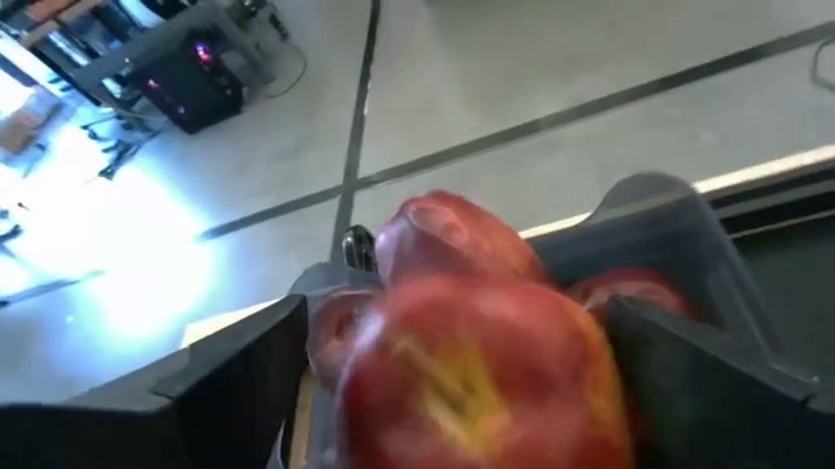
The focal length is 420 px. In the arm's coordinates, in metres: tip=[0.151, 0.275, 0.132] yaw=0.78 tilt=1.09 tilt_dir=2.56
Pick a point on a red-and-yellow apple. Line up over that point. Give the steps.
Red-and-yellow apple: at (471, 371)
Spot straight below the gripper: (460, 312)
Offset right in the picture ≈ 0.007 m
Offset up in the picture ≈ -0.025 m
Picture right, in the arm's axes = (cos(yaw), sin(yaw)) = (cos(0.78), sin(0.78)) = (0.711, 0.703)
Picture up, in the arm's axes = (-sin(yaw), cos(yaw)) = (-0.703, 0.711)
Move = offset right · picture right + offset up · picture up = 0.007 · (0.711, 0.703) + (-0.025) · (-0.703, 0.711) = (0.023, -0.013) m
Goal = tip + move = (0.151, 0.275) + (0.023, -0.013) = (0.174, 0.262) m
Distance to move = √(0.023² + (-0.013)²) = 0.026 m
Lined up before moving (within 0.02 m)? 0.026 ≥ 0.02, so no
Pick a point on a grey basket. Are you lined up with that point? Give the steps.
Grey basket: at (666, 214)
Spot straight below the gripper: (460, 312)
Offset right in the picture ≈ 0.074 m
Offset up in the picture ≈ 0.066 m
Picture right, in the arm's axes = (cos(yaw), sin(yaw)) = (cos(0.78), sin(0.78)) = (0.711, 0.703)
Picture up, in the arm's axes = (-sin(yaw), cos(yaw)) = (-0.703, 0.711)
Move = offset right · picture right + offset up · picture up = 0.074 · (0.711, 0.703) + 0.066 · (-0.703, 0.711) = (0.006, 0.099) m
Goal = tip + move = (0.151, 0.275) + (0.006, 0.099) = (0.157, 0.374) m
Distance to move = √(0.006² + 0.099²) = 0.099 m
Lined up (within 0.02 m)? 0.099 ≥ 0.02, so no
